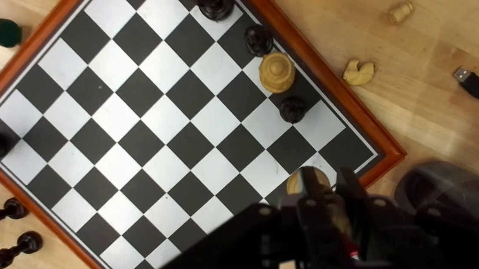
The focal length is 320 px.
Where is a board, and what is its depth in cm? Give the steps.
Pixel: (165, 117)
Opposite edges: (57, 234), (293, 25)
Span in the image = sqrt((293 - 57)^2 + (234 - 25)^2) = 315 px
Real span ≈ 36.5 cm
Depth = focal length * real span / span in the image = 320 * 36.5 / 315 = 37.1 cm
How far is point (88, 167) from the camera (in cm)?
36.2
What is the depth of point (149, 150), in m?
0.355
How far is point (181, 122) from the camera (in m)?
0.347
